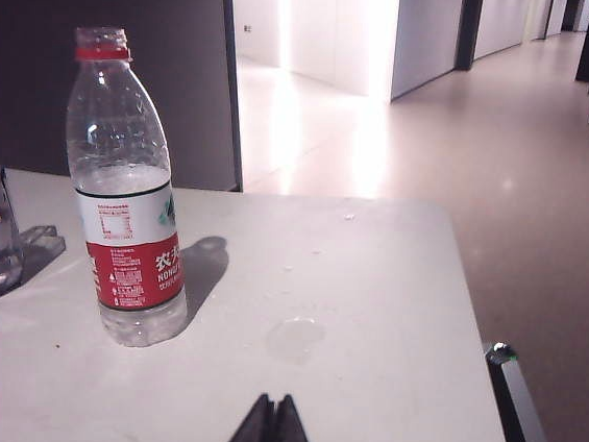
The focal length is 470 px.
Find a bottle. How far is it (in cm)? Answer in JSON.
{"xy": [116, 142], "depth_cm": 30.8}
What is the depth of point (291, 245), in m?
0.533
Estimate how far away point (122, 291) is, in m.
0.345
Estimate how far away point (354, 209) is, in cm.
63.0
